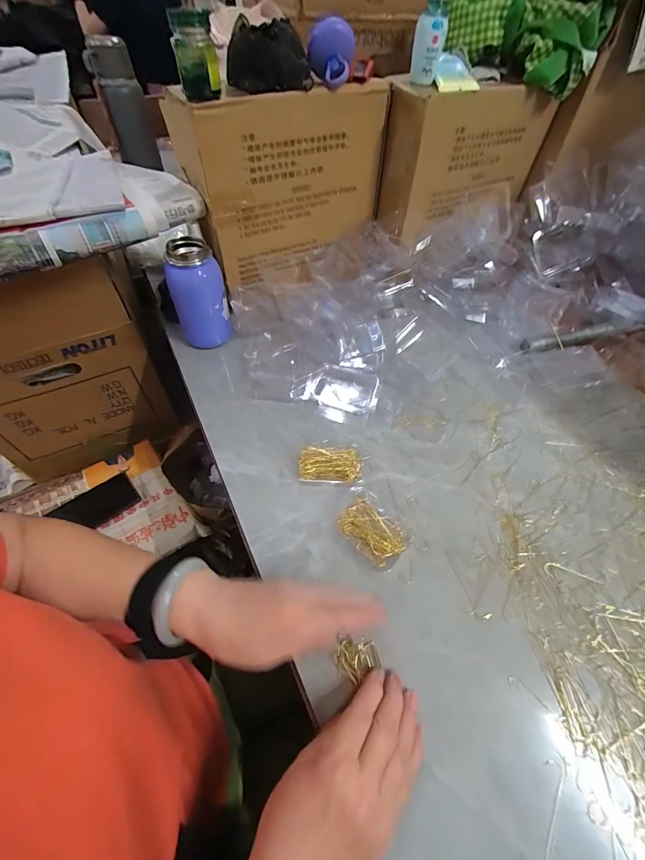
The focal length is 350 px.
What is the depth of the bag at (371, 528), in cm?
37.6
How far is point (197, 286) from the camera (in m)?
0.48
